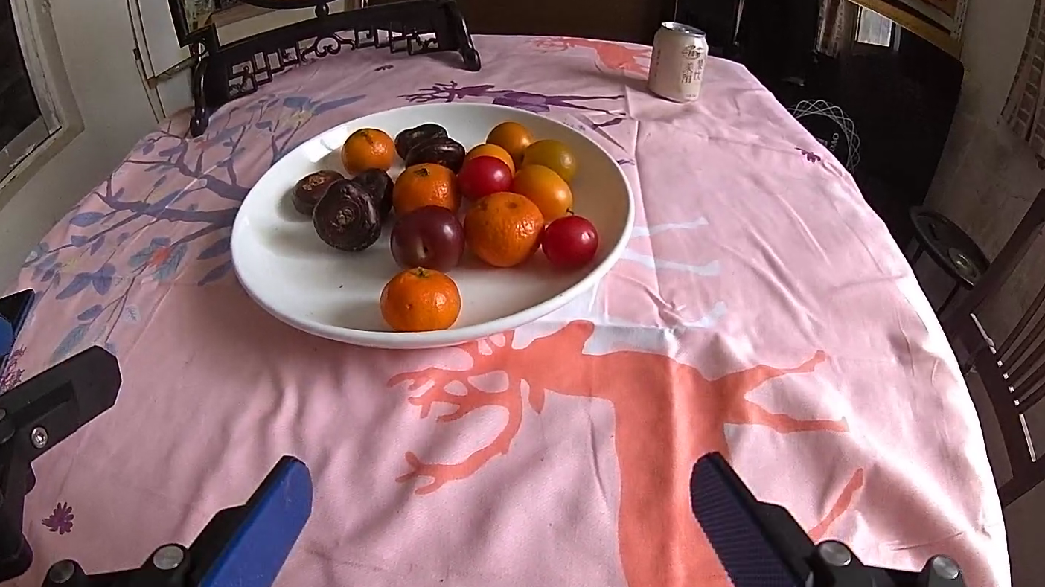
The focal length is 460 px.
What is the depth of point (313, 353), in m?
0.231
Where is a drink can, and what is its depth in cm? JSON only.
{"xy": [678, 49], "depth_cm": 41.5}
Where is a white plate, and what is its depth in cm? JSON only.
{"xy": [318, 288], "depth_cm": 25.1}
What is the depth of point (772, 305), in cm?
24.8
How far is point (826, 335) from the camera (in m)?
0.232
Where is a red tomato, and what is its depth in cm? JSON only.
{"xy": [570, 240], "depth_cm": 24.1}
